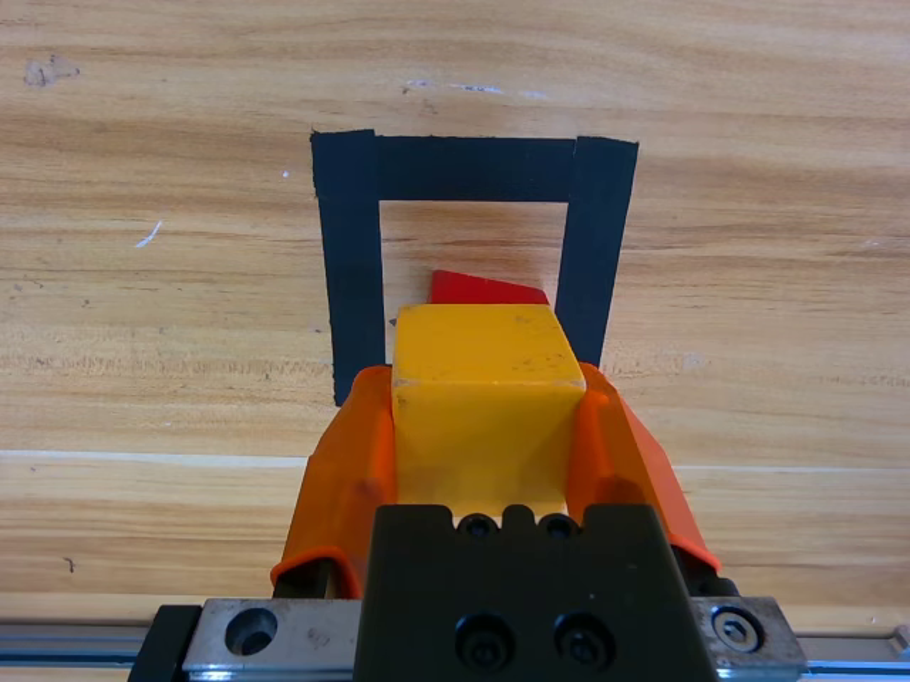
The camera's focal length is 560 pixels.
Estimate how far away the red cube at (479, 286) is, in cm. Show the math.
True span ≈ 3.6 cm
Endpoints: (431, 286), (534, 288)
Apparent span = √((534 - 431)² + (288 - 286)²) = 103 px
Distance from the camera = focal length × true span / apparent span = 560 × 3.6 / 103 = 19.6 cm
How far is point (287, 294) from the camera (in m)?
0.20
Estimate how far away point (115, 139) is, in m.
0.17
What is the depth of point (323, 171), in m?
0.18
